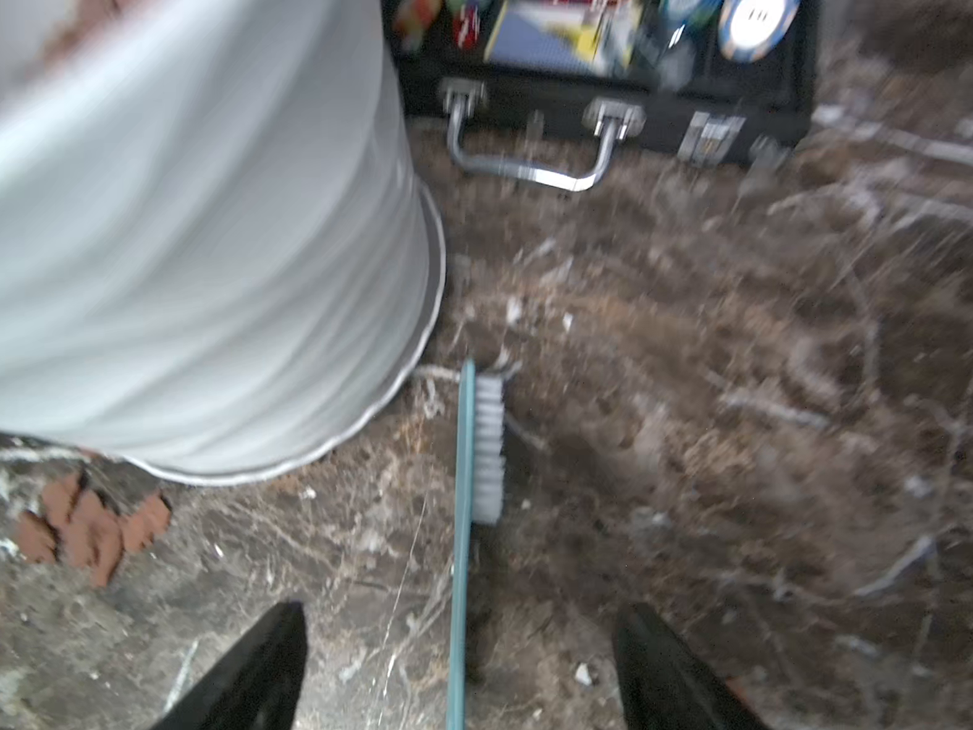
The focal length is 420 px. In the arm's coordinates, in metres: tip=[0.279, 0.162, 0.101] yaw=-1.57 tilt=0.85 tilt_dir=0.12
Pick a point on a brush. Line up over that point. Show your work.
Brush: pixel (461, 546)
Going straight down, the gripper lands at: (485, 589)
Gap right in the image ≈ -0.009 m
Gap up in the image ≈ 0.017 m
Image right, in the arm's axes = (cos(yaw), sin(yaw)) = (cos(-1.57), sin(-1.57)) = (0.001, -1.000)
Image up, in the arm's axes = (-sin(yaw), cos(yaw)) = (1.000, 0.001)
Move = gap right × image right + gap up × image up = -0.009 × (0.001, -1.000) + 0.017 × (1.000, 0.001) = (0.017, 0.009) m
Target = tip + move = (0.279, 0.162) + (0.017, 0.009) = (0.296, 0.171) m
Length of the move = √(0.017² + 0.009²) = 0.019 m
Already lined up (within 0.02 m)? 0.019 < 0.02, so yes
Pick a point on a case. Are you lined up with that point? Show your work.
Case: pixel (661, 104)
Going straight down, the gripper lands at: (485, 589)
Gap right in the image ≈ 0.106 m
Gap up in the image ≈ 0.235 m
Image right, in the arm's axes = (cos(yaw), sin(yaw)) = (cos(-1.57), sin(-1.57)) = (0.001, -1.000)
Image up, in the arm's axes = (-sin(yaw), cos(yaw)) = (1.000, 0.001)
Move = gap right × image right + gap up × image up = 0.106 × (0.001, -1.000) + 0.235 × (1.000, 0.001) = (0.235, -0.106) m
Target = tip + move = (0.279, 0.162) + (0.235, -0.106) = (0.514, 0.056) m
Length of the move = √(0.235² + (-0.106)²) = 0.258 m
Lined up (within 0.02 m)? 0.258 ≥ 0.02, so no
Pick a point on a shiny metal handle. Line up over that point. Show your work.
Shiny metal handle: pixel (534, 167)
Going straight down, the gripper lands at: (485, 589)
Gap right in the image ≈ 0.035 m
Gap up in the image ≈ 0.225 m
Image right, in the arm's axes = (cos(yaw), sin(yaw)) = (cos(-1.57), sin(-1.57)) = (0.001, -1.000)
Image up, in the arm's axes = (-sin(yaw), cos(yaw)) = (1.000, 0.001)
Move = gap right × image right + gap up × image up = 0.035 × (0.001, -1.000) + 0.225 × (1.000, 0.001) = (0.225, -0.035) m
Target = tip + move = (0.279, 0.162) + (0.225, -0.035) = (0.504, 0.127) m
Length of the move = √(0.225² + (-0.035)²) = 0.228 m
Already lined up (within 0.02 m)? 0.228 ≥ 0.02, so no
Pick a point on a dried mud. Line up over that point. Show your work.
Dried mud: pixel (84, 527)
Going straight down, the gripper lands at: (485, 589)
Gap right in the image ≈ -0.210 m
Gap up in the image ≈ 0.024 m
Image right, in the arm's axes = (cos(yaw), sin(yaw)) = (cos(-1.57), sin(-1.57)) = (0.001, -1.000)
Image up, in the arm's axes = (-sin(yaw), cos(yaw)) = (1.000, 0.001)
Move = gap right × image right + gap up × image up = -0.210 × (0.001, -1.000) + 0.024 × (1.000, 0.001) = (0.024, 0.210) m
Target = tip + move = (0.279, 0.162) + (0.024, 0.210) = (0.303, 0.372) m
Length of the move = √(0.024² + 0.210²) = 0.211 m
Already lined up (within 0.02 m)? 0.211 ≥ 0.02, so no
